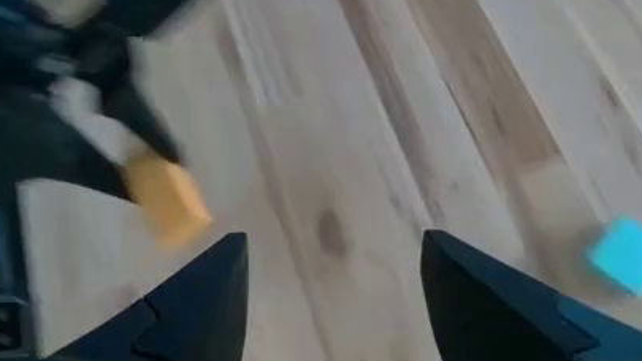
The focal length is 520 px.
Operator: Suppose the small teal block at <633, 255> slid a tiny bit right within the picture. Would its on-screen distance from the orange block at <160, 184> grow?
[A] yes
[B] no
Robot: A
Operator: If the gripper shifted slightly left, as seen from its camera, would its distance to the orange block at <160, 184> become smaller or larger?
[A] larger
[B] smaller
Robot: B
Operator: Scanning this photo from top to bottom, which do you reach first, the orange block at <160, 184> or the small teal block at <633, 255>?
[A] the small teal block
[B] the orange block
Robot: B
